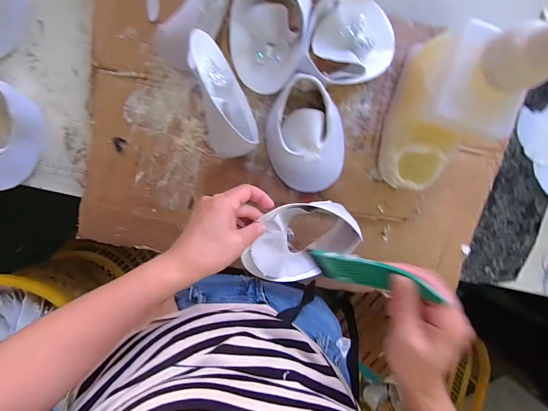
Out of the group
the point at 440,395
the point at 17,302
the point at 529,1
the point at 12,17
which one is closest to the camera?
the point at 440,395

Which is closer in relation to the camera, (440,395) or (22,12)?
(440,395)

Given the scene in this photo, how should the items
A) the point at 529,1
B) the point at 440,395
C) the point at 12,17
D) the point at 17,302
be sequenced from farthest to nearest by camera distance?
the point at 17,302 > the point at 529,1 > the point at 12,17 > the point at 440,395

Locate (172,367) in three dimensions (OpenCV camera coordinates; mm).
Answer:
(-95, 149, 293)

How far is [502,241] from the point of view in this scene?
1.781ft

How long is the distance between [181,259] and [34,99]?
1.297 ft

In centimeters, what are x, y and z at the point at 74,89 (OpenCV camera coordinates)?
(-32.2, -18.7, 47.9)

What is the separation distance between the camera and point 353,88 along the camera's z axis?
46.1 cm

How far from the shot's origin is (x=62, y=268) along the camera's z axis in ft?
2.909

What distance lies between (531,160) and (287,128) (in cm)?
40.4

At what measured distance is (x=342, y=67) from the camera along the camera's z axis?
45.4 centimetres

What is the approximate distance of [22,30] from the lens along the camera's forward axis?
0.440 metres

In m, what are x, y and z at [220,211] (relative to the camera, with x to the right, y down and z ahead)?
(-0.057, 0.005, 0.322)

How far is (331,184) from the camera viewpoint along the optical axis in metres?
0.484

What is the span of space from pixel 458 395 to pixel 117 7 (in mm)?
1529

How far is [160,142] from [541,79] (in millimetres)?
490

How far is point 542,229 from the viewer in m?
0.540

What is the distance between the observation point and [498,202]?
0.528m

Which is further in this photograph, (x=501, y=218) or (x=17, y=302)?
(x=17, y=302)

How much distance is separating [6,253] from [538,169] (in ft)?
5.458

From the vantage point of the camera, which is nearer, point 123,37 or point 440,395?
point 440,395

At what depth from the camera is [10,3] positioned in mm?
418

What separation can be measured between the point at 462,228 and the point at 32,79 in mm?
732
